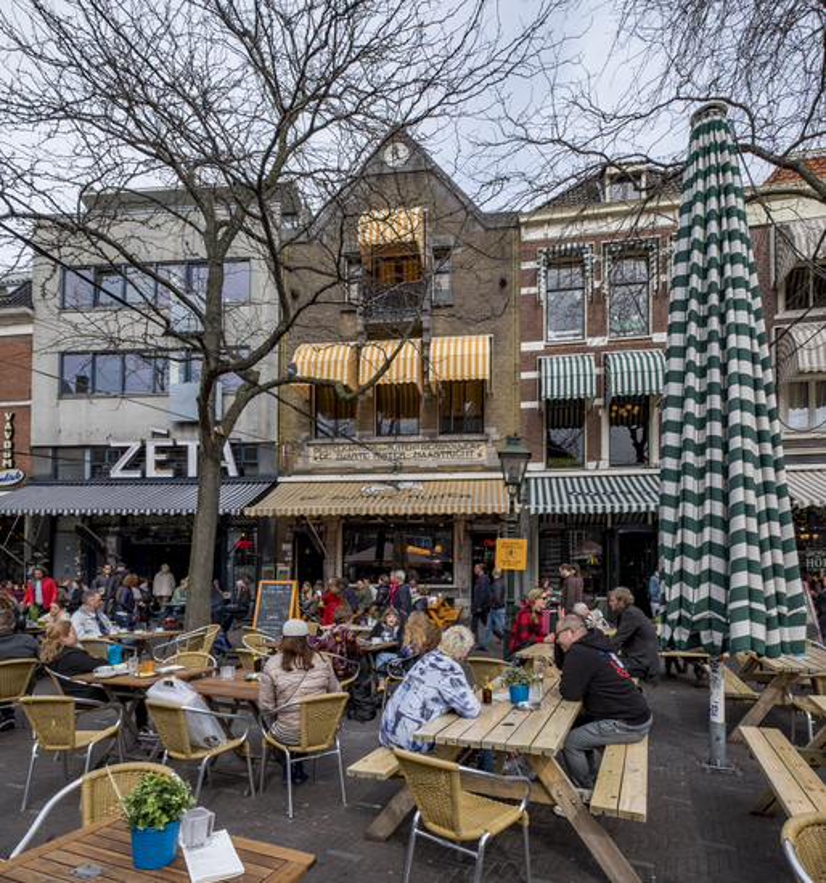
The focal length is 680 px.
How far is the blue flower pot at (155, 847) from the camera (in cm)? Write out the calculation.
Opposite edges: (180, 819), (135, 867)
Actual size ~ 25.5 cm
Size in pixels = sqrt((180 - 135)**2 + (867 - 819)**2) = 66 px
Depth = focal length * actual size / size in pixels = 680 * 25.5 / 66 = 262.7 cm
